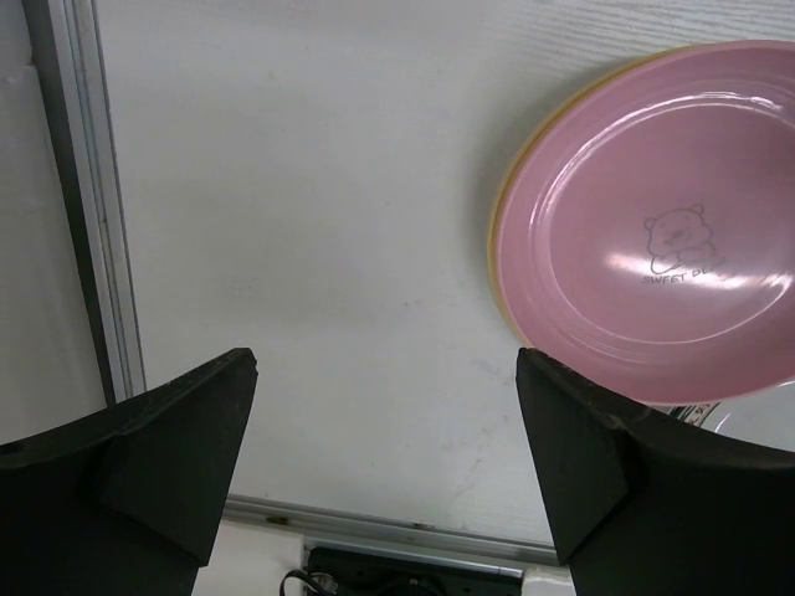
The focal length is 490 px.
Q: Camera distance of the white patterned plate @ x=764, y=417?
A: approximately 33.7 cm
